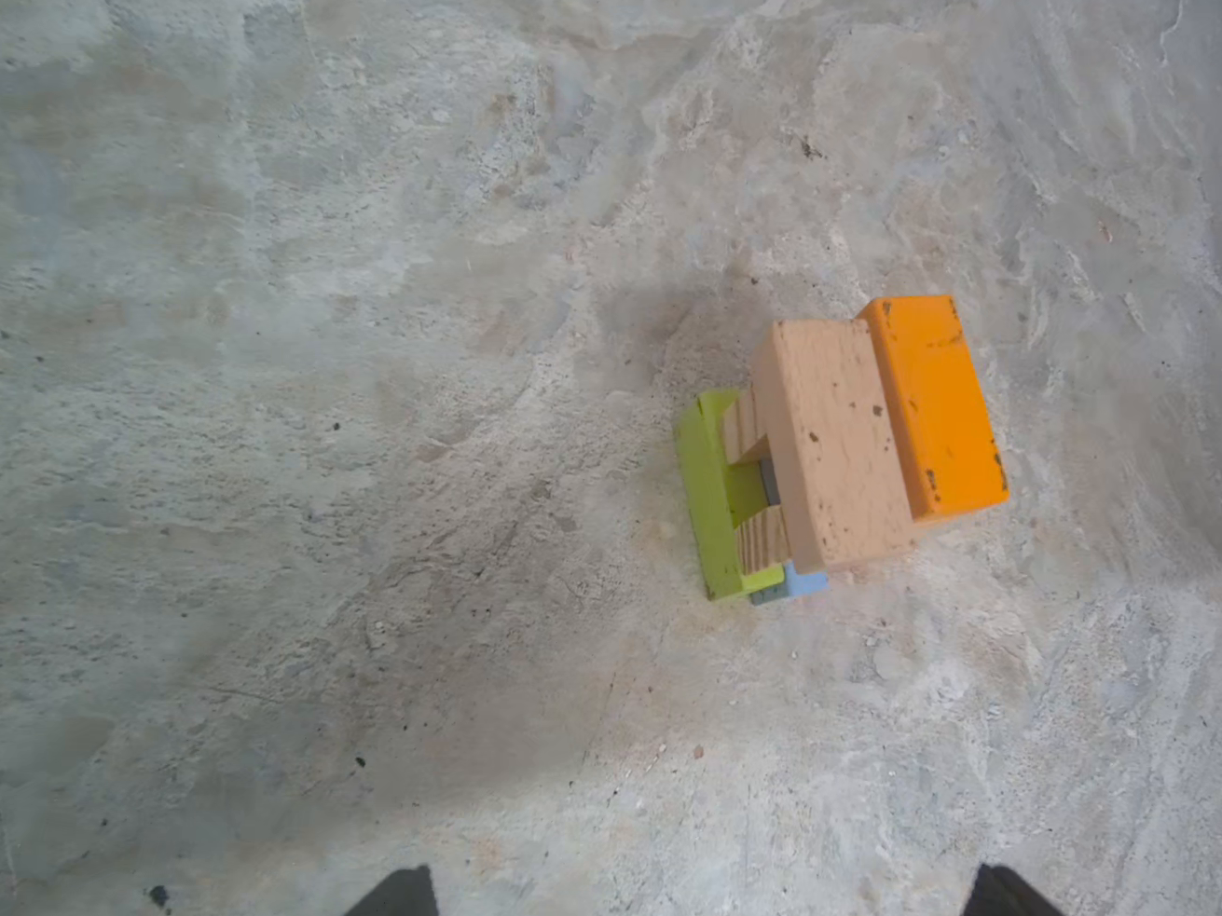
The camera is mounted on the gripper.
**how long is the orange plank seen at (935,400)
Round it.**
I'd put the orange plank seen at (935,400) at 0.06 metres.

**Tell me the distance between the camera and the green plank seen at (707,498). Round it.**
0.21 metres.

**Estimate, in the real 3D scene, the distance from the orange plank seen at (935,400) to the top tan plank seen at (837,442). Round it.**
Just about 0.04 metres.

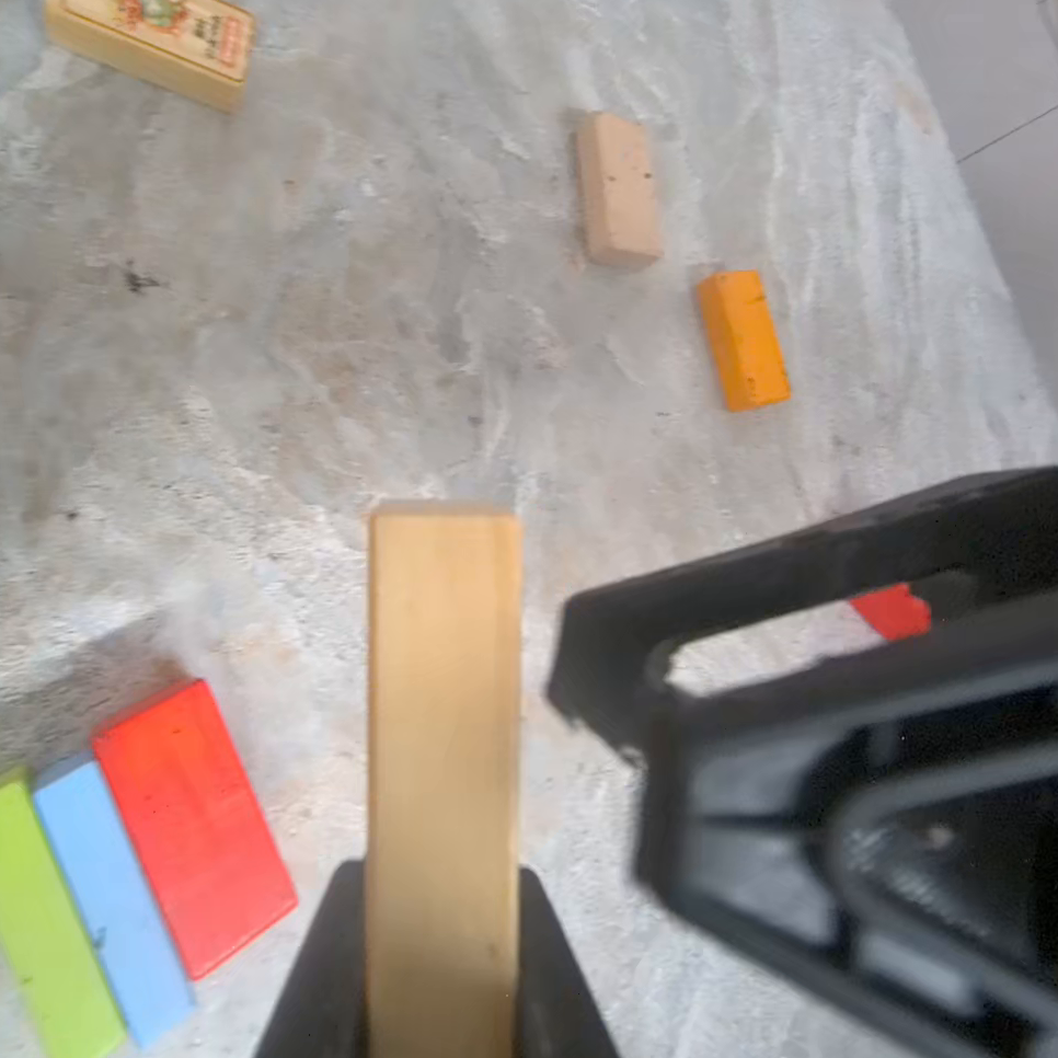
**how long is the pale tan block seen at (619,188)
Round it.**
I'd put the pale tan block seen at (619,188) at 0.06 metres.

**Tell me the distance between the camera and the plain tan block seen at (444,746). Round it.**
0.07 metres.

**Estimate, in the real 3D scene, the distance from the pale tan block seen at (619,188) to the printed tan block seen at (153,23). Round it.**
Just about 0.19 metres.

